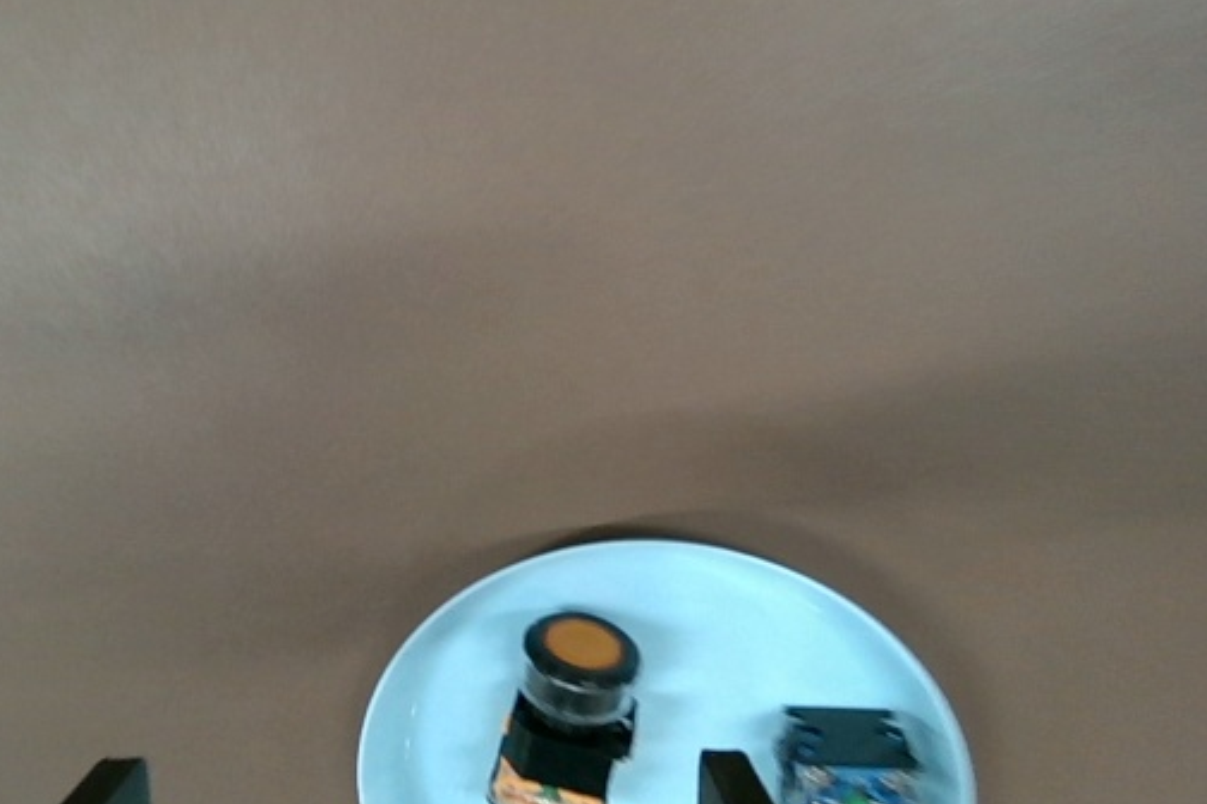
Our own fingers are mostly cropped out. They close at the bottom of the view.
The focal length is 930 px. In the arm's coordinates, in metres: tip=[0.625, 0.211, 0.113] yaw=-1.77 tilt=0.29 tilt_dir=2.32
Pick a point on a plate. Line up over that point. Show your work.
Plate: pixel (745, 640)
Going straight down, the gripper lands at: (523, 500)
Error right in the picture ≈ 0.068 m
Error up in the picture ≈ -0.041 m
Picture right, in the arm's axes = (cos(yaw), sin(yaw)) = (cos(-1.77), sin(-1.77)) = (-0.198, -0.980)
Picture up, in the arm's axes = (-sin(yaw), cos(yaw)) = (0.980, -0.198)
Move = error right · picture right + error up · picture up = 0.068 · (-0.198, -0.980) + (-0.041) · (0.980, -0.198) = (-0.054, -0.059) m
Target = tip + move = (0.625, 0.211) + (-0.054, -0.059) = (0.571, 0.152) m
Distance to move = √((-0.054)² + (-0.059)²) = 0.080 m
Lined up to begin with (within 0.02 m)? 0.080 ≥ 0.02, so no
